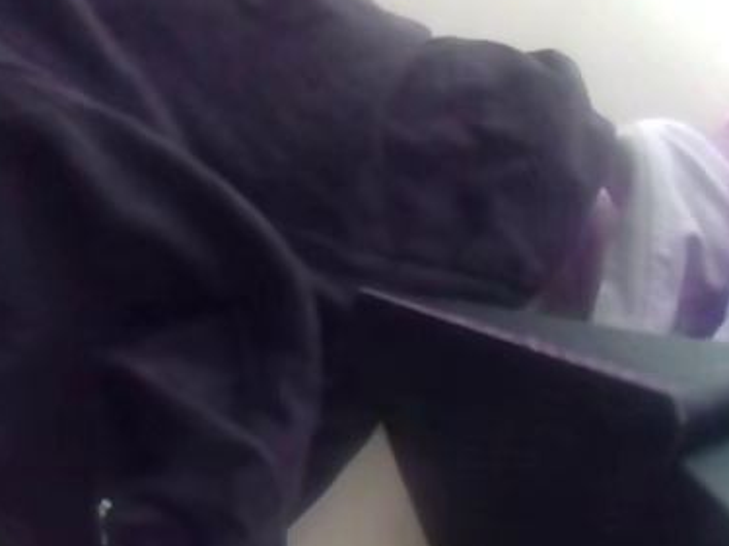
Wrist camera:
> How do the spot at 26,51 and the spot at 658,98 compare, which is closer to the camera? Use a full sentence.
Between the spot at 26,51 and the spot at 658,98, the one that comes first in depth is the spot at 26,51.
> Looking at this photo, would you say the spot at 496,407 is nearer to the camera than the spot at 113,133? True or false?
True
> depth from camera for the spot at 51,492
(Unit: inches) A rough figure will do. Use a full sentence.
The image puts the spot at 51,492 at a depth of 7in.
